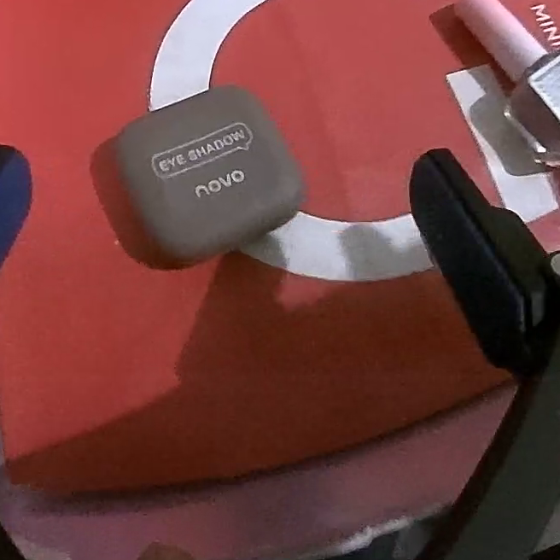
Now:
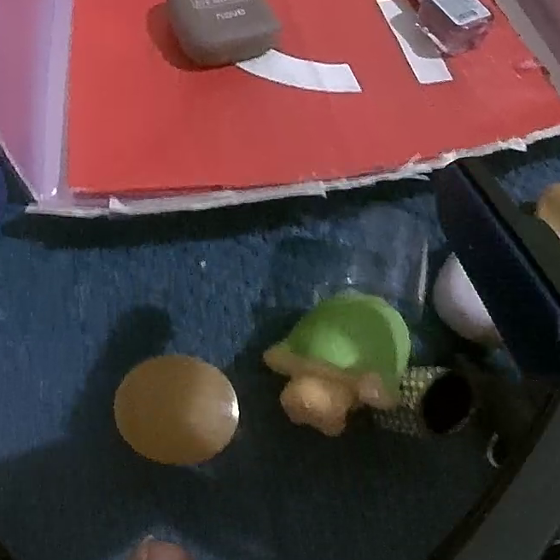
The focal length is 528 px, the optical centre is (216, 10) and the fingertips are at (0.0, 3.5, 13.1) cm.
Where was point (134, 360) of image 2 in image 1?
out of view
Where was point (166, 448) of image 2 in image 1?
out of view
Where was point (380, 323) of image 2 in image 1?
out of view
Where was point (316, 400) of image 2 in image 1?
out of view
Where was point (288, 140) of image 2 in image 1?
[324, 381]
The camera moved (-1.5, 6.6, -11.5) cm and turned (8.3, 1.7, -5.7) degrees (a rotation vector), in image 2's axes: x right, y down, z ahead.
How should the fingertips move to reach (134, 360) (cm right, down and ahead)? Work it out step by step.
In image 1: out of view, so can't triangulate
Depth by eye: about 14.9 cm
Right of the camera: about -2.8 cm
Down from the camera: about 11.9 cm
From the fingertips = (right, down, depth) - fingertips = (-2.8, 11.9, 14.9) - (0.0, 3.5, 13.1) = (-2.8, 8.4, 1.8) cm
Would the fingertips close on that exact spot? no
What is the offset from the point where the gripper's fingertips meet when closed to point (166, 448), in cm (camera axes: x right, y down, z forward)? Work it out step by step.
In image 1: out of view, so can't triangulate
Depth by eye: about 11.6 cm
Right of the camera: about -1.5 cm
Down from the camera: about 13.0 cm
From the fingertips = (right, down, depth) - fingertips = (-1.5, 13.0, 11.6) - (0.0, 3.5, 13.1) = (-1.5, 9.5, -1.5) cm
Would the fingertips close on that exact spot? no
